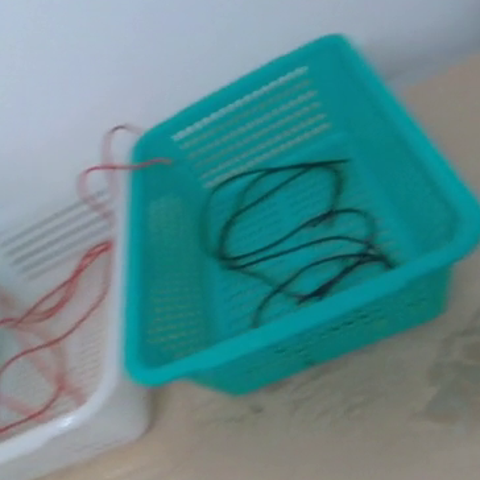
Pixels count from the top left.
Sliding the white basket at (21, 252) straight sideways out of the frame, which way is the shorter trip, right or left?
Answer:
Left
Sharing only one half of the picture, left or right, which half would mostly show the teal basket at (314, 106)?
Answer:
Right
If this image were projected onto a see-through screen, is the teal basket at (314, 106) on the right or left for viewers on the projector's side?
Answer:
Right
